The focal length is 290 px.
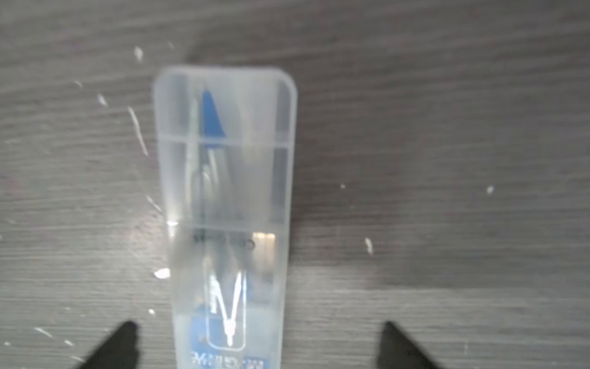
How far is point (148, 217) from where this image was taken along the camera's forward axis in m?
0.109

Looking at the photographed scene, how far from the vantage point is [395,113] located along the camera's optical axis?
9.3cm

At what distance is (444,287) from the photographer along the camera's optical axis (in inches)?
4.50

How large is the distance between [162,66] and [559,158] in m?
0.127

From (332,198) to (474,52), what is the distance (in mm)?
58

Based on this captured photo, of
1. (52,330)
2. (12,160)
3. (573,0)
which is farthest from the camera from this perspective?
(52,330)

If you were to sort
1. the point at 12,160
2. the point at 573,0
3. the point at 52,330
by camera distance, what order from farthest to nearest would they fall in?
1. the point at 52,330
2. the point at 12,160
3. the point at 573,0

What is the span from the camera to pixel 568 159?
97mm

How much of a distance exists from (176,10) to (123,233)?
0.082 meters

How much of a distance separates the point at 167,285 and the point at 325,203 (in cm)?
7.5

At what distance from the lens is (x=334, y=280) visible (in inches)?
4.55

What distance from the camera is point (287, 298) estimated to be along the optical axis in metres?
0.119

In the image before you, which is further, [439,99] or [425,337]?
[425,337]

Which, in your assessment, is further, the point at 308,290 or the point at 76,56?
the point at 308,290

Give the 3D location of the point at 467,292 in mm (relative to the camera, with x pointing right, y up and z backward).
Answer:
(62, -36, -115)

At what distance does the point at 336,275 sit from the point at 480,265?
0.050 metres

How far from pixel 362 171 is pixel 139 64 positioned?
0.082 meters

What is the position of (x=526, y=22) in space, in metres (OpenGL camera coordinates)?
(0.062, 0.042, -0.084)

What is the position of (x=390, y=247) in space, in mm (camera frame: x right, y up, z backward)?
(33, -21, -110)

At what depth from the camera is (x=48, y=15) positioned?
3.30 inches

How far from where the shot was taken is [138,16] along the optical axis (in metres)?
0.084

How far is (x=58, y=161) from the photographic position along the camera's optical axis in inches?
4.00
